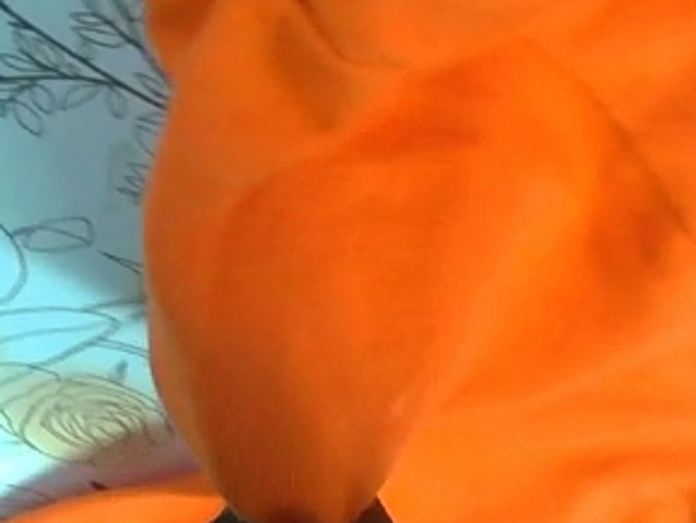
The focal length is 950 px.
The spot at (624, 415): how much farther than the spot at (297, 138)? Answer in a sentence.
The distance from the camera to the spot at (624, 415) exceeds that to the spot at (297, 138) by 6.1 cm.

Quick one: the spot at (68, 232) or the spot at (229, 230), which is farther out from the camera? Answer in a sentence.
Of the spot at (229, 230) and the spot at (68, 232), the more remote from the camera is the spot at (68, 232).

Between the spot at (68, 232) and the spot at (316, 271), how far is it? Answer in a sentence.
Measured in 3D, the distance from the spot at (316, 271) to the spot at (68, 232) is 3.9 cm.

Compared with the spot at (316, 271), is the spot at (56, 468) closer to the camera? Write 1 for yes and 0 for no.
0

